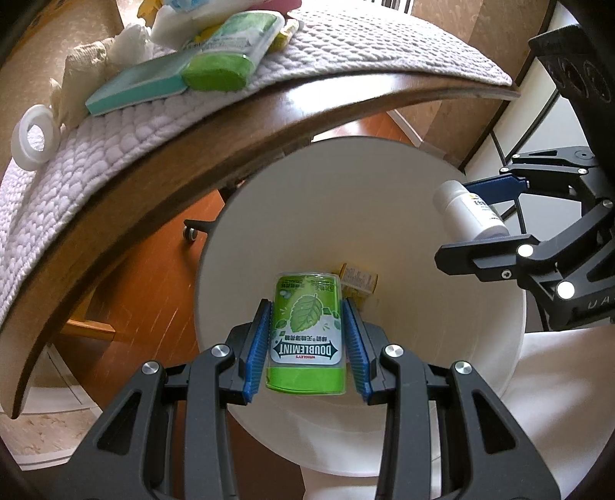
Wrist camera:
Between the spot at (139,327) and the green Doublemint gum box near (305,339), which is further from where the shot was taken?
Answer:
The spot at (139,327) is deeper.
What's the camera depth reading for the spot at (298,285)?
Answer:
I'd estimate 11.7 cm.
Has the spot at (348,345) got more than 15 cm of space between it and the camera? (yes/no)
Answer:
no
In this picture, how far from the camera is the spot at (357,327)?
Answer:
Roughly 9.7 cm.
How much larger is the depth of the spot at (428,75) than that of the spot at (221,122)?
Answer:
The gap is 2.5 cm.
